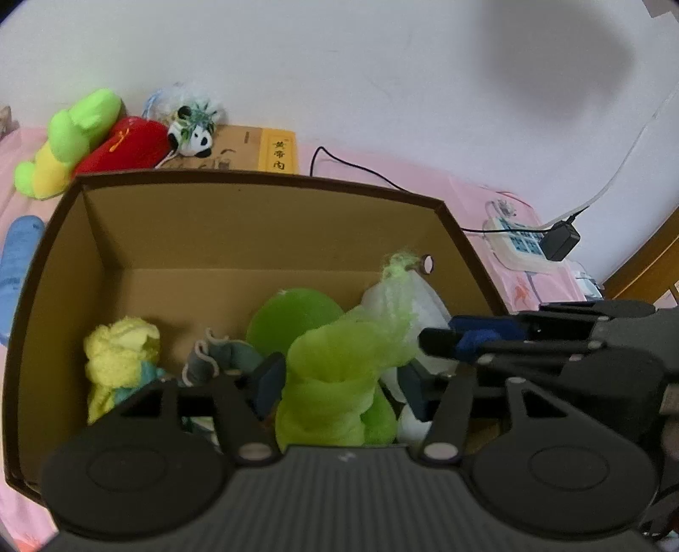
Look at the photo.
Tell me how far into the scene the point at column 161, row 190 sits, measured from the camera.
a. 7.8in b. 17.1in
a
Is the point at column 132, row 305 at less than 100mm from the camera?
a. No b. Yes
a
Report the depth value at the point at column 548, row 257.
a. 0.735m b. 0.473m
b
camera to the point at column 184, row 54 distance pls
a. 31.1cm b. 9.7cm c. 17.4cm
a
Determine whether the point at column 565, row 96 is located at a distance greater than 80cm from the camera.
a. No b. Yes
a
